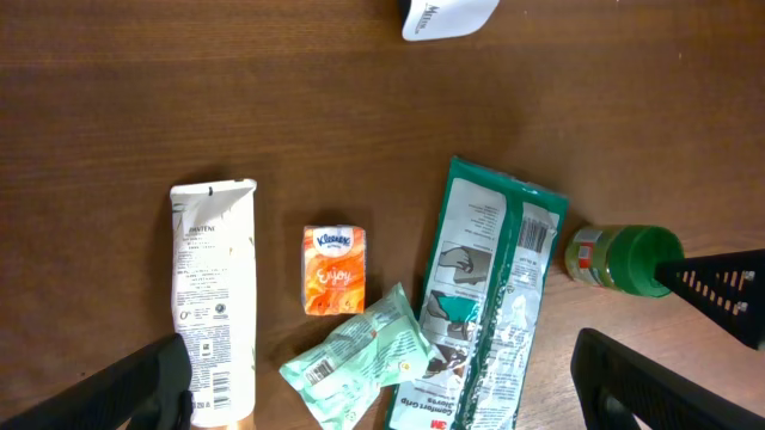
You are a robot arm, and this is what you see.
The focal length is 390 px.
1. To drag the white tube toward the centre of the photo, which way should it be pulled, right or left?
right
2. Would the white tube appear on the left or right if this photo were shown unmirrored?
left
3. If the image is read out row by row starting from the top, is the soft light green packet at [373, 354] reached before the white tube?
no
